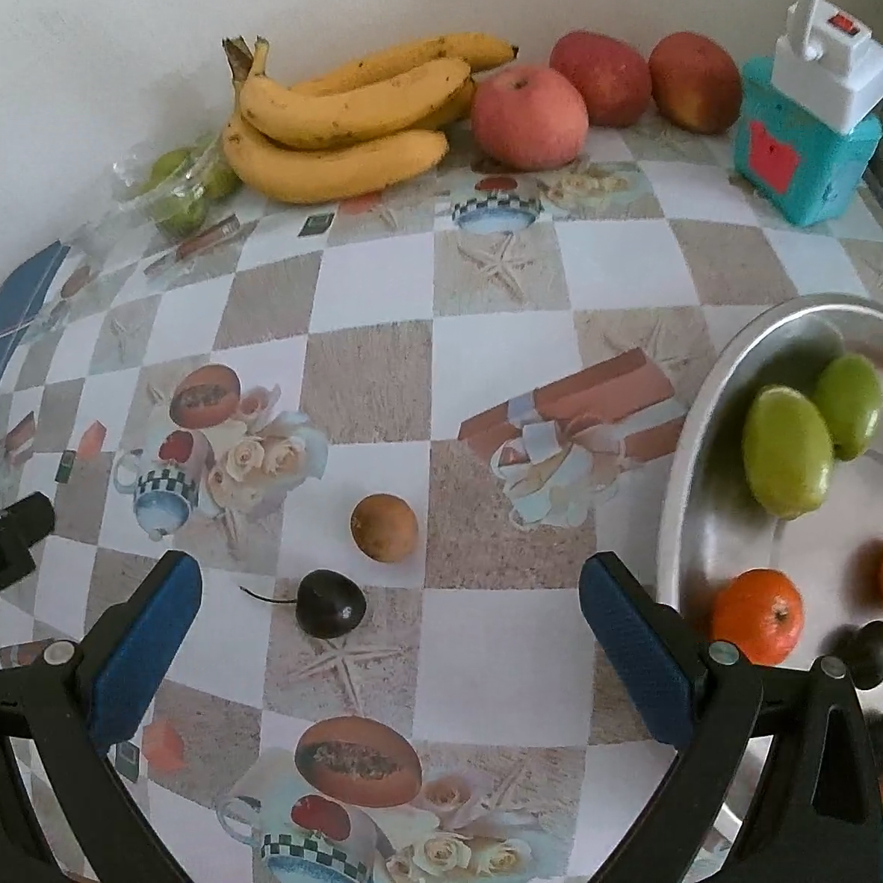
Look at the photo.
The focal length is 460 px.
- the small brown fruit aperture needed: 2.5 cm
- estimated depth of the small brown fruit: 16.2 cm
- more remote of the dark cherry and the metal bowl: the dark cherry
